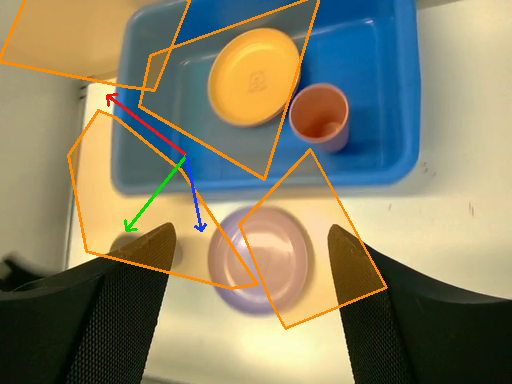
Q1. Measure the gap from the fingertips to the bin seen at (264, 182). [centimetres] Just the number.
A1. 30.7

